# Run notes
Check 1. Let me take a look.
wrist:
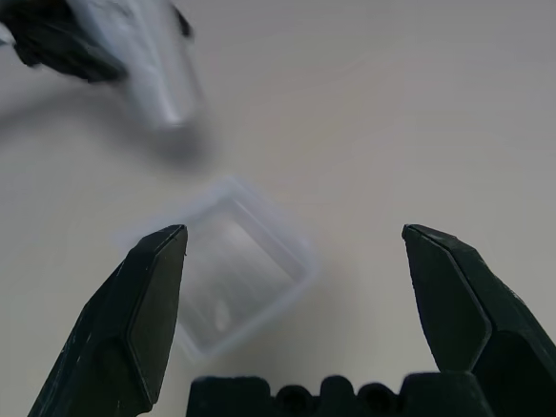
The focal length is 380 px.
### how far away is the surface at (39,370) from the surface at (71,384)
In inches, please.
7.8 in

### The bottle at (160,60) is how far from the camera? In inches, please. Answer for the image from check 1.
9.3 in

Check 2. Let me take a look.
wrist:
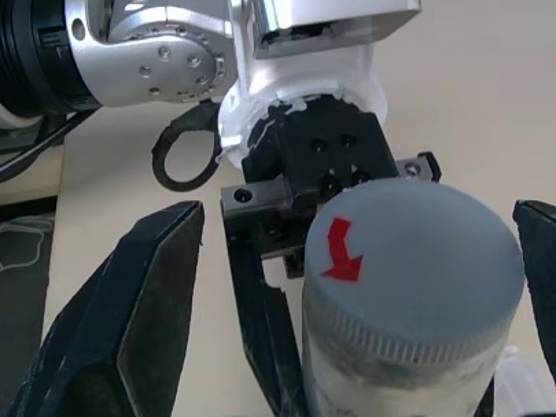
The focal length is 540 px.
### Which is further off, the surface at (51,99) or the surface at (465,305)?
the surface at (51,99)

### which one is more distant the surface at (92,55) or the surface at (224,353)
the surface at (224,353)

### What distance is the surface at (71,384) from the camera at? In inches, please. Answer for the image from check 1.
2.5 in

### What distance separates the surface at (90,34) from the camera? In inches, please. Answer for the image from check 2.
8.5 in

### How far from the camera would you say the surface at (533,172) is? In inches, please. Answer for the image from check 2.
15.6 in

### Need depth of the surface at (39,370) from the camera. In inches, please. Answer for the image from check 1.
8.5 in

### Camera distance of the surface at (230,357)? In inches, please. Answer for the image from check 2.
12.0 in

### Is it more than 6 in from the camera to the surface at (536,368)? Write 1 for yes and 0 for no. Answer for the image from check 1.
0

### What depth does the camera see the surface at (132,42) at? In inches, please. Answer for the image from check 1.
8.9 in

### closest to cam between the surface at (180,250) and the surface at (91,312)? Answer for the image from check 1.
the surface at (91,312)

